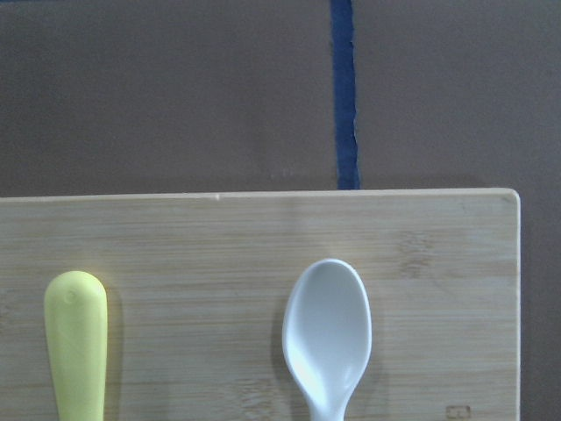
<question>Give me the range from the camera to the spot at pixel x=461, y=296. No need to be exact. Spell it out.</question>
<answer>Six inches</answer>
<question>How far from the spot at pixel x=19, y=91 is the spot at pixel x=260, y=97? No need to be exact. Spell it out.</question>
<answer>Four inches</answer>
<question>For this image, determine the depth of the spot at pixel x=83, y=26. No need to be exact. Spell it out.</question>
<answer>Seven inches</answer>
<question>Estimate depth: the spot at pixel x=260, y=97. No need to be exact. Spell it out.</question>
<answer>Seven inches</answer>
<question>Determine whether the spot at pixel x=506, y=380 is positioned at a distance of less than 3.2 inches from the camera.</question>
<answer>No</answer>
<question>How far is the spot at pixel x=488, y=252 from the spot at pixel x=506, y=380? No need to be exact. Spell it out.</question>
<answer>Two inches</answer>
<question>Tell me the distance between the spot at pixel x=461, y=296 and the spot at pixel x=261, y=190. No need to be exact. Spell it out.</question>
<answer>Four inches</answer>
